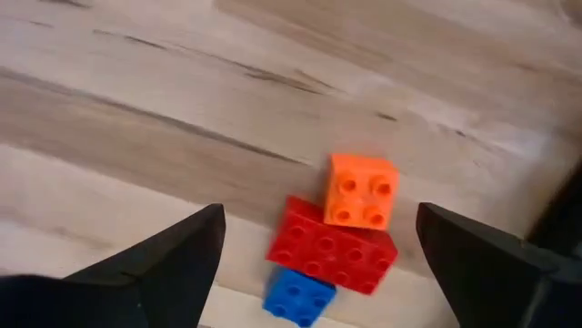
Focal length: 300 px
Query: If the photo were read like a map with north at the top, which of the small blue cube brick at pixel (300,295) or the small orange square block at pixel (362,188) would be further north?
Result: The small orange square block
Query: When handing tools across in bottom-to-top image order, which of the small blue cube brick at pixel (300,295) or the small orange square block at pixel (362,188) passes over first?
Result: The small blue cube brick
